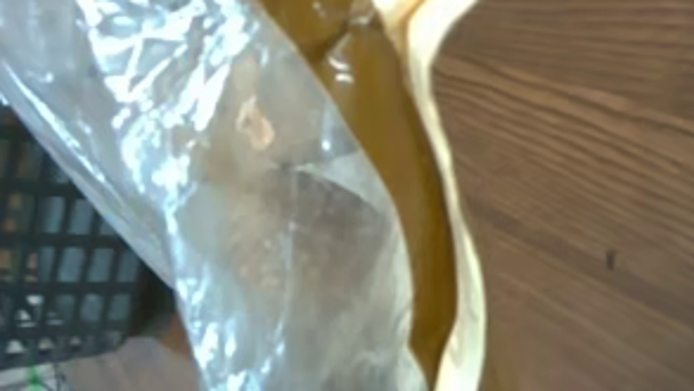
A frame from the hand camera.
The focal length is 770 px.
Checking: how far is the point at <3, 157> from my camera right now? 528 mm from the camera.
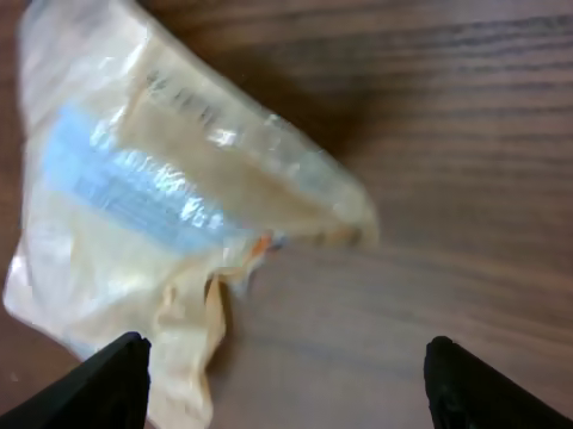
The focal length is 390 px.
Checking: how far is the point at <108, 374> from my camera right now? 76 mm from the camera.
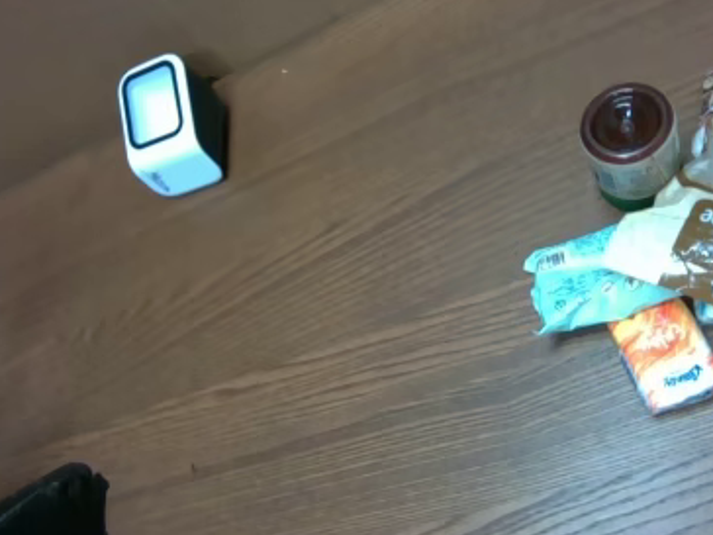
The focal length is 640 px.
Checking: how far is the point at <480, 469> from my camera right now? 468 mm from the camera.
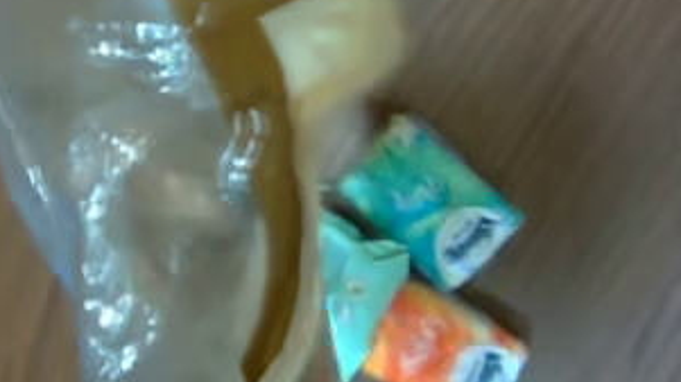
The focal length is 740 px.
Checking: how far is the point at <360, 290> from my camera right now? 355 mm from the camera.
